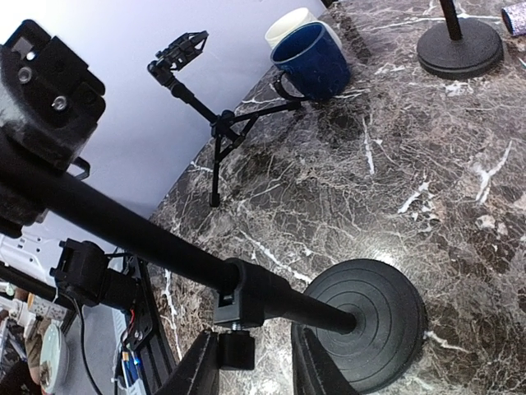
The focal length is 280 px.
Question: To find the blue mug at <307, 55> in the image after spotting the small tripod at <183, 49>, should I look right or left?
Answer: right

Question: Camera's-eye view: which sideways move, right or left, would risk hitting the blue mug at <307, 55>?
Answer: right

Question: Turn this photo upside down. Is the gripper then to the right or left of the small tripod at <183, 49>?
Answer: left

